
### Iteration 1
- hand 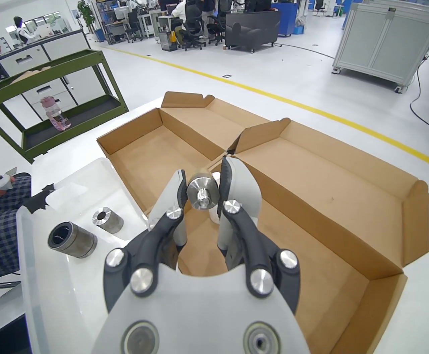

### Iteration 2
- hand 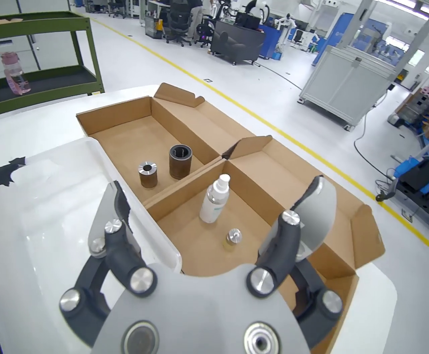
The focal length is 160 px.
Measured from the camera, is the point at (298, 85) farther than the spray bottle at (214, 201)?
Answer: yep
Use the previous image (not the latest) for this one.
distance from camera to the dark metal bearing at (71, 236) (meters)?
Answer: 0.27
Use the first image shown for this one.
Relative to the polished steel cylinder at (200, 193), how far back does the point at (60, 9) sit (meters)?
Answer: 3.94
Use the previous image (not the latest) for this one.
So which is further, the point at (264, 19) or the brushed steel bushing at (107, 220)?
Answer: point at (264, 19)
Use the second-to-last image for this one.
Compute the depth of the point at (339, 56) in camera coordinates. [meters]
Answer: 1.88
